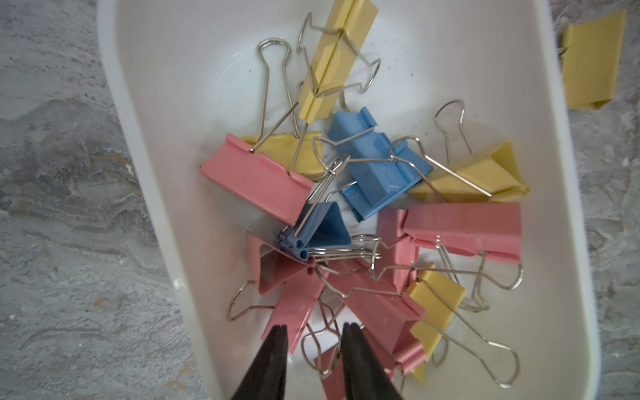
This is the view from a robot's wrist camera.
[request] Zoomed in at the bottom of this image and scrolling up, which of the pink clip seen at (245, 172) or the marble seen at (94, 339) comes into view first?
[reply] The marble.
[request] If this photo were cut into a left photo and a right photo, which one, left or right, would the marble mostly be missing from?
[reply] Right.
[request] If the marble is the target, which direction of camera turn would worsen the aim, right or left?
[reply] Right.
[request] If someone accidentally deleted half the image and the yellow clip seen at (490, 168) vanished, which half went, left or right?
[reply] Right.
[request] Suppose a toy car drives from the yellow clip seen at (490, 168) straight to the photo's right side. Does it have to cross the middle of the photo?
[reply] No.
